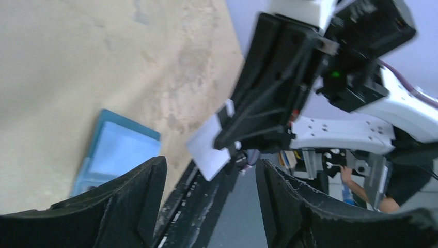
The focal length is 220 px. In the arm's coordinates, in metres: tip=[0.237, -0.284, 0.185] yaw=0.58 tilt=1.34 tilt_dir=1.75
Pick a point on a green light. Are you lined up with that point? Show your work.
Green light: at (335, 74)
Going straight down, the gripper lands at: (73, 170)
Error right in the image: about 0.168 m
Error up in the image: about 0.123 m
Image right, in the arm's axes = (cos(yaw), sin(yaw)) = (cos(0.58), sin(0.58)) = (0.836, 0.548)
Image up, in the arm's axes = (-sin(yaw), cos(yaw)) = (-0.548, 0.836)
Move = error right * image right + error up * image up = 0.168 * (0.836, 0.548) + 0.123 * (-0.548, 0.836) = (0.073, 0.195) m
Target = tip + move = (0.237, -0.284) + (0.073, 0.195) = (0.310, -0.089) m
Distance to move = sqrt(0.073^2 + 0.195^2) = 0.208 m
Lined up (within 0.02 m)? 0.208 >= 0.02, so no
